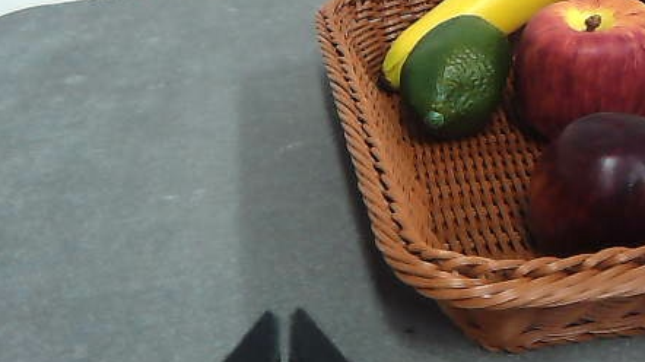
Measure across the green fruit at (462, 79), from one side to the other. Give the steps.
Real size ≈ 5.4 cm
Edges: (422, 39), (493, 110)
Size in pixels = √((493 − 422)² + (110 − 39)²) = 100 px
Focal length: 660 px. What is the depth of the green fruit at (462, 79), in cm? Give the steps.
Distance = focal length × real size ÷ size in pixels = 660 × 5.4 ÷ 100 = 35.6 cm
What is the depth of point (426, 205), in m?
0.32
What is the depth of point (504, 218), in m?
0.31
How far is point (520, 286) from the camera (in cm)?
20.3
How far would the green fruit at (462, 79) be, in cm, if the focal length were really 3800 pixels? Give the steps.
Distance = focal length × real size ÷ size in pixels = 3800 × 5.4 ÷ 100 = 205.2 cm
